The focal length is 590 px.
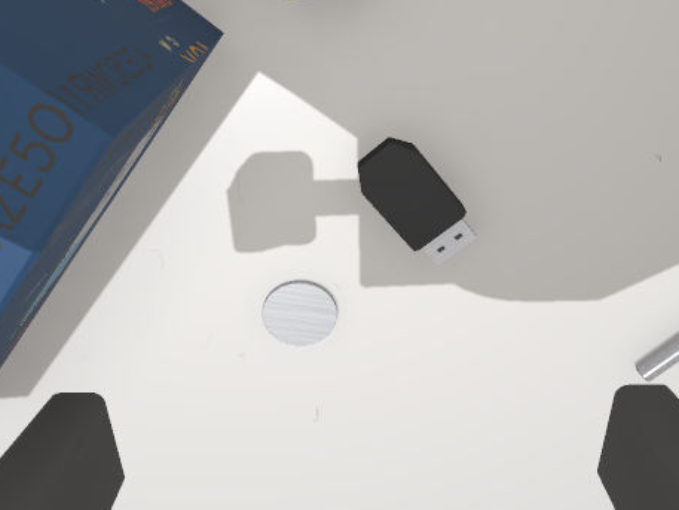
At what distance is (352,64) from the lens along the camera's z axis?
0.152 m

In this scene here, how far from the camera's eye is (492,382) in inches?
7.99

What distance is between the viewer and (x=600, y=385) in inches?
8.07

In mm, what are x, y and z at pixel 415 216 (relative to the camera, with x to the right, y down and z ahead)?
(21, -11, 164)

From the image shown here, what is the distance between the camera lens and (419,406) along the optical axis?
0.207 m

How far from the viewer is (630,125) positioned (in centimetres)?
16.2

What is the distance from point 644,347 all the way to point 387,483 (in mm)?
104

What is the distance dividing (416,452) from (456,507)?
0.113 ft

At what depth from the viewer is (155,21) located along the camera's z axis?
4.55 inches

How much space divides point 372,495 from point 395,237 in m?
0.110

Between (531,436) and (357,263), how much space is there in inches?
3.80

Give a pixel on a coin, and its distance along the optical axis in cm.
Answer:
(299, 312), 18.5 cm

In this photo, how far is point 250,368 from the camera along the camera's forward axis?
7.76 inches

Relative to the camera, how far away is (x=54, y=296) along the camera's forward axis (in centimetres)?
18.2

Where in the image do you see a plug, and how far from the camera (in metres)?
(415, 199), 0.161 metres

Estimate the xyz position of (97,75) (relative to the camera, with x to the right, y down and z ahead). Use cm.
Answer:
(-3.2, -2.4, 7.9)
